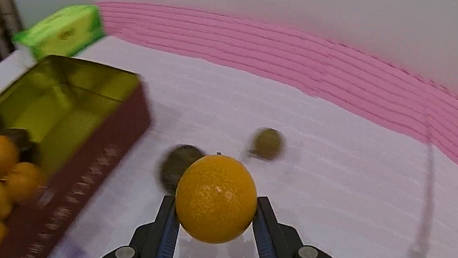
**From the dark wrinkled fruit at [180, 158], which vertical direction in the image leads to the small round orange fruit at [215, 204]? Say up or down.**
Down.

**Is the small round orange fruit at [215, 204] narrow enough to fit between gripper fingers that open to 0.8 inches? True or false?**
False.

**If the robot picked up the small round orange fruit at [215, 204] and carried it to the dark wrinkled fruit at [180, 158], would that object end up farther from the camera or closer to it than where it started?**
Farther.

